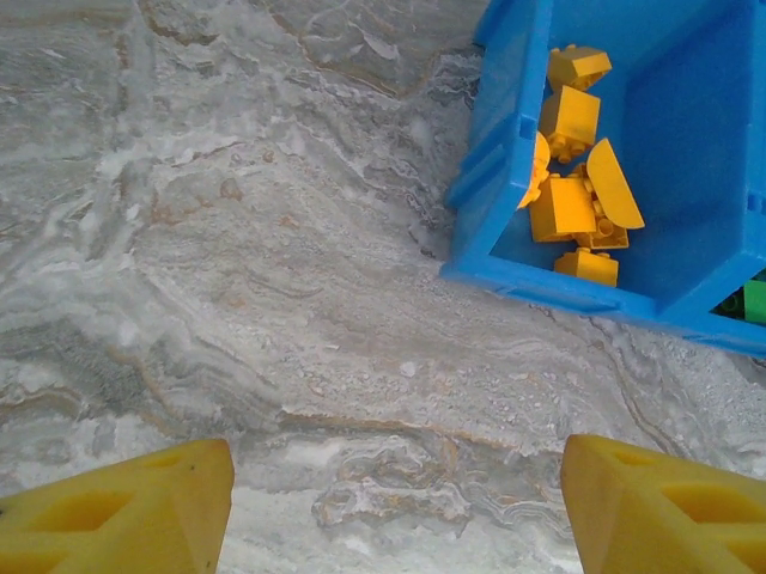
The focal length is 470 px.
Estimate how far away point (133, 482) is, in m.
0.072
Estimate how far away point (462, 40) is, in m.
0.364
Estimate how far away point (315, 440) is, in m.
0.300
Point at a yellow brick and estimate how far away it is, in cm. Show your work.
Position in the image: (563, 209)
Edge pixels: (529, 212), (591, 203)
Span in pixels = √((591 - 529)² + (212 - 203)²) = 63 px
True span ≈ 4.2 cm
Distance = focal length × true span / span in pixels = 470 × 4.2 / 63 = 31.3 cm
